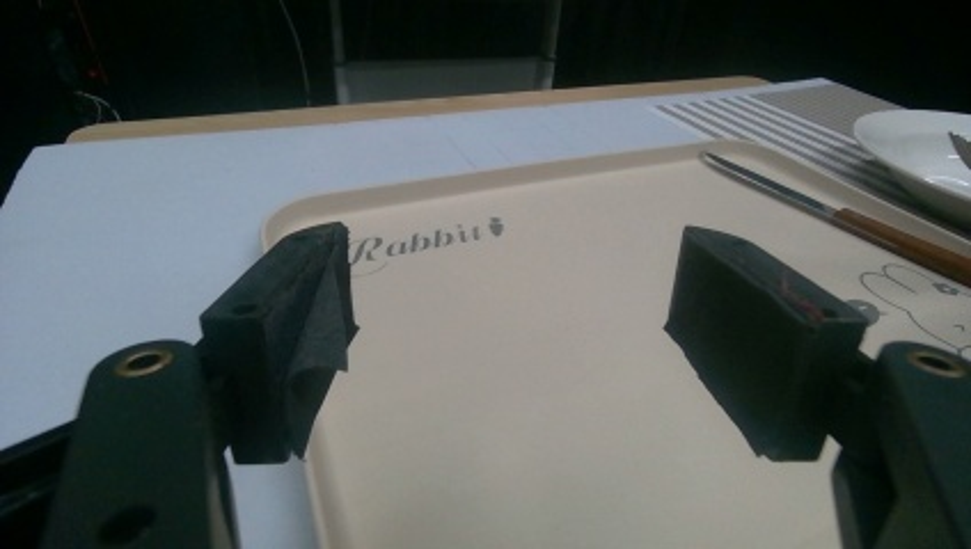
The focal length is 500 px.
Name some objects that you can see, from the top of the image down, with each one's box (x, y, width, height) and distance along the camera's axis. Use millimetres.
- chair: [330, 0, 231, 103]; 1600 mm
- striped placemat: [655, 82, 261, 128]; 488 mm
- white plate: [854, 110, 117, 116]; 403 mm
- beige tray: [263, 142, 708, 407]; 204 mm
- knife with wooden handle: [701, 151, 270, 137]; 283 mm

